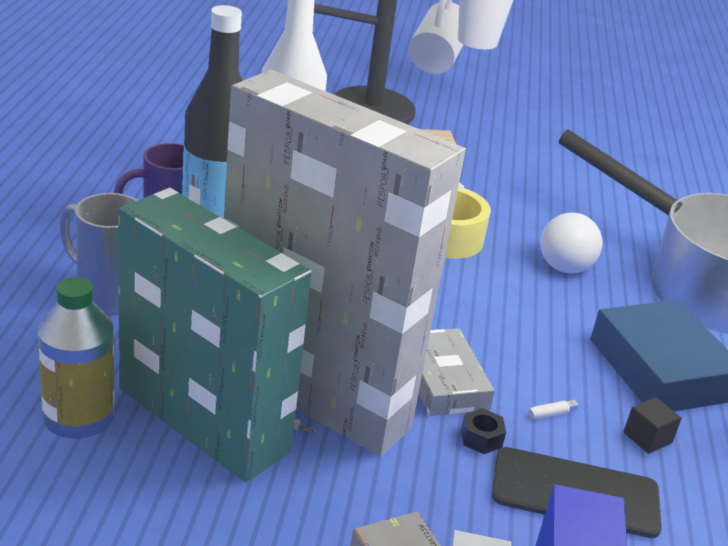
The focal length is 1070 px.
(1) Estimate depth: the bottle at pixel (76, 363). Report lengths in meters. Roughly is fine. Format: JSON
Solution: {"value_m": 0.93}
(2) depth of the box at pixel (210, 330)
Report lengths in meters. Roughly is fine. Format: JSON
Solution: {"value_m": 0.90}
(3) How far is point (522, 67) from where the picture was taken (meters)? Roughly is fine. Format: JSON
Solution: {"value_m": 1.86}
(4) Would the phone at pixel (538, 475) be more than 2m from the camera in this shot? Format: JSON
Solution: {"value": false}
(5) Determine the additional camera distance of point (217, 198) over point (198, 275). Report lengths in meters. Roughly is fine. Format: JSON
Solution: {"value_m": 0.27}
